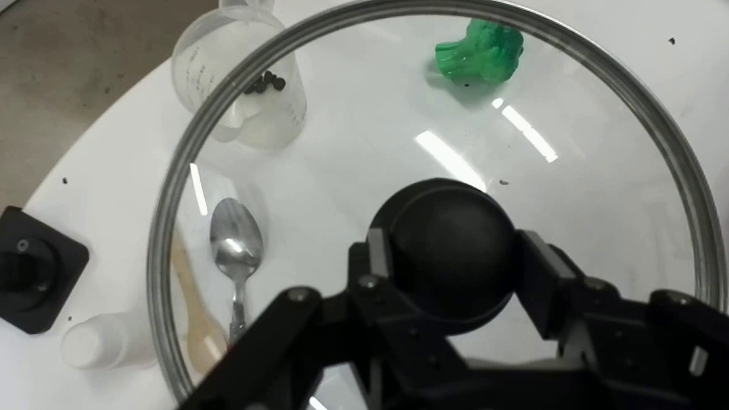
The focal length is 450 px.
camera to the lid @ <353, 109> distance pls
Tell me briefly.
I'd say 0.378 metres.
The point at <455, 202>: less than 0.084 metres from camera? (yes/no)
no
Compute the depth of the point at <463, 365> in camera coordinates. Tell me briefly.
Depth: 0.088 metres.
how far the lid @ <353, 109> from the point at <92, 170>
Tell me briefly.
It's about 0.231 metres.
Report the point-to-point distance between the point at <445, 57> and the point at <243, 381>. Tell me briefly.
It comes to 0.313 metres.
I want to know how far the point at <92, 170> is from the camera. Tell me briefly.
It's about 0.392 metres away.
